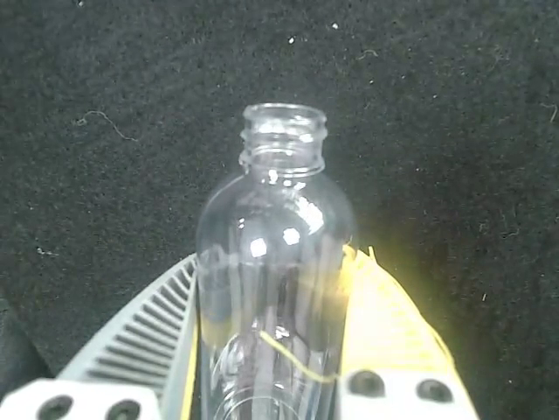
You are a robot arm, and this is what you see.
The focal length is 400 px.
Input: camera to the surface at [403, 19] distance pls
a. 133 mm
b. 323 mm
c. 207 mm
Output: a
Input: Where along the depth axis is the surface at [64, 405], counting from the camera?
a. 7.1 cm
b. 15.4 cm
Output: a
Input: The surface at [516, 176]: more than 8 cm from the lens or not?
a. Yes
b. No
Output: a
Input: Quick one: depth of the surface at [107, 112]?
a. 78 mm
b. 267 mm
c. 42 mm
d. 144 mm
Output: d
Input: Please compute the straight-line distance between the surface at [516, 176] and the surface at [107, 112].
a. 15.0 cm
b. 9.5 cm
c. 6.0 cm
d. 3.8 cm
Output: a
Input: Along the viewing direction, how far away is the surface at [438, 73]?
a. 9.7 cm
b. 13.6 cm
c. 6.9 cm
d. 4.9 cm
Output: b
